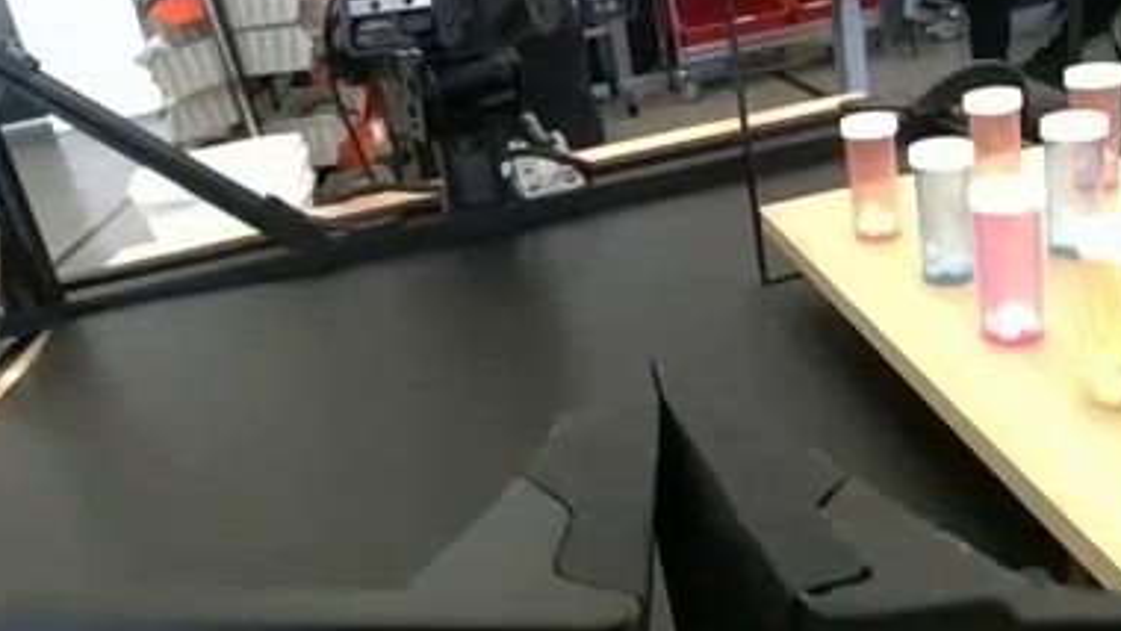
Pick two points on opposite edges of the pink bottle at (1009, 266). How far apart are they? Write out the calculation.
Physical span ≈ 6.7 cm
Edge pixels: (1002, 174), (1016, 344)
Span in the image = √((1016 − 1002)² + (344 − 174)²) = 171 px
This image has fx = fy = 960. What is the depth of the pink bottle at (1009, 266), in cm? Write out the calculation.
Distance from the camera = focal length × physical span ÷ span in the image = 960 × 6.7 ÷ 171 = 37.6 cm
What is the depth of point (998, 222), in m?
0.353
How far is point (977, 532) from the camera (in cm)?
33.9
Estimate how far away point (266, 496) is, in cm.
45.3
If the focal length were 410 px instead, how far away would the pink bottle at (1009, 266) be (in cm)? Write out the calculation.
Distance from the camera = focal length × physical span ÷ span in the image = 410 × 6.7 ÷ 171 = 16.1 cm
